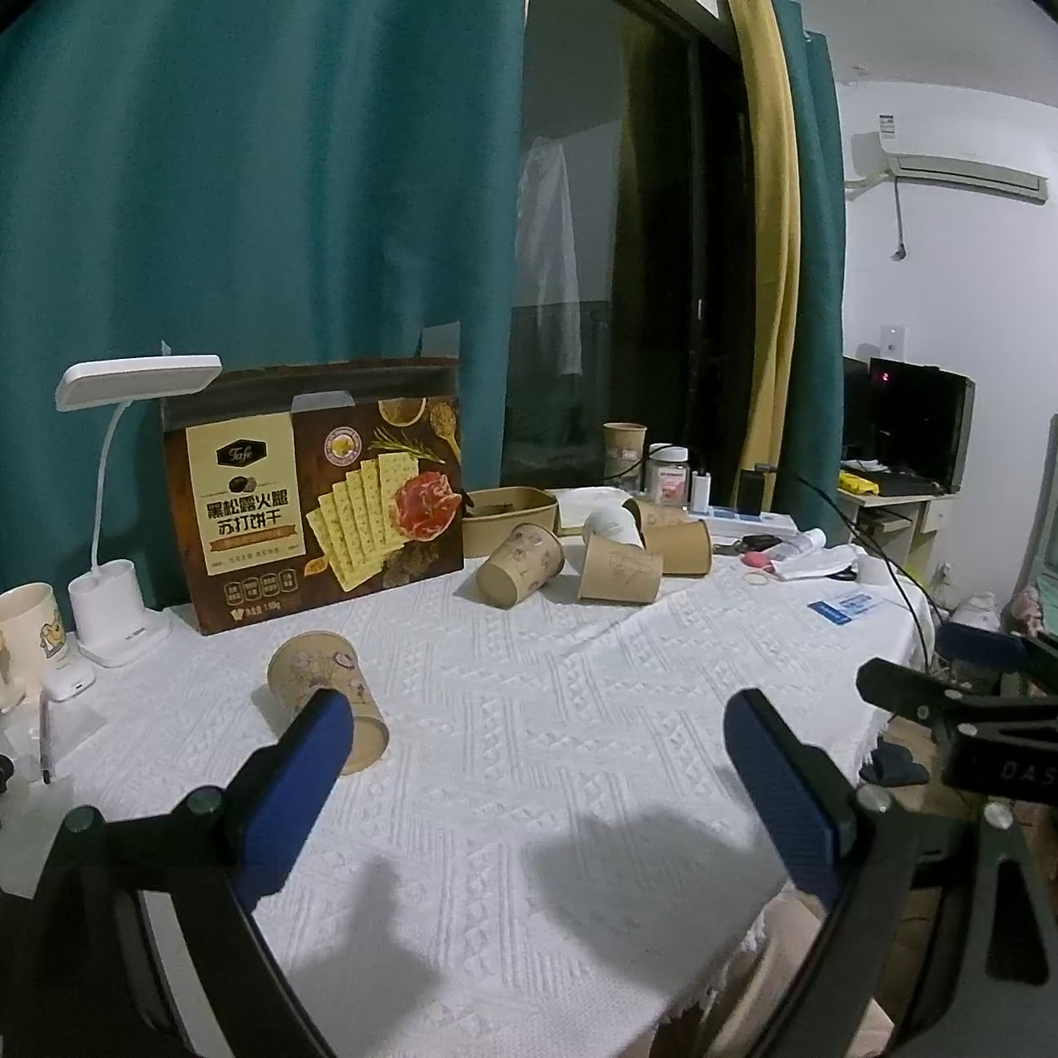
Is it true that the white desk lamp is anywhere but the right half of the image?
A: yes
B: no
A: yes
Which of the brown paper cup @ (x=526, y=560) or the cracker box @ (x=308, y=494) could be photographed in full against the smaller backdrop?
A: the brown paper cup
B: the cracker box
A: the brown paper cup
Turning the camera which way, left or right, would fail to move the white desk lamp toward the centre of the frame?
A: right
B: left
A: right
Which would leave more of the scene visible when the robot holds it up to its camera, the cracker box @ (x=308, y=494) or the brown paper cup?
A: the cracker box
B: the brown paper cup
B: the brown paper cup
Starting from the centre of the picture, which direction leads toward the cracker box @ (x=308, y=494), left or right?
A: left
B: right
A: left
